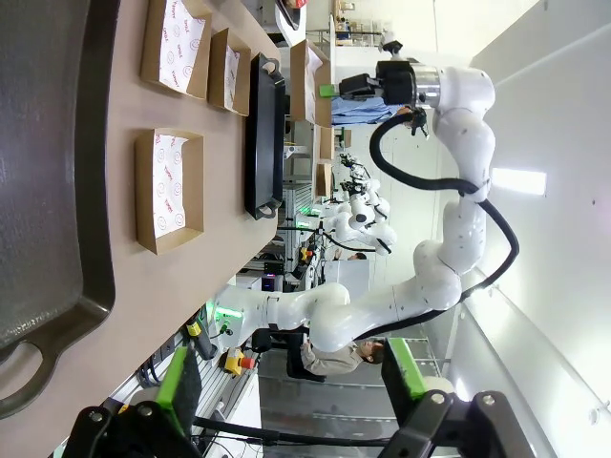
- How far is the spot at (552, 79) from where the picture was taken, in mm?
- Approx. 1980 mm
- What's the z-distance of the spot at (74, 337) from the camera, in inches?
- Approx. 9.5 in
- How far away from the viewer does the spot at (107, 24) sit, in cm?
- Approx. 23.9 cm
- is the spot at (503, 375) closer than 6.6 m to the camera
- Yes
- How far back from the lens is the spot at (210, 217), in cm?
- Approx. 60.7 cm
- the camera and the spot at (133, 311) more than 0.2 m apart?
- Yes
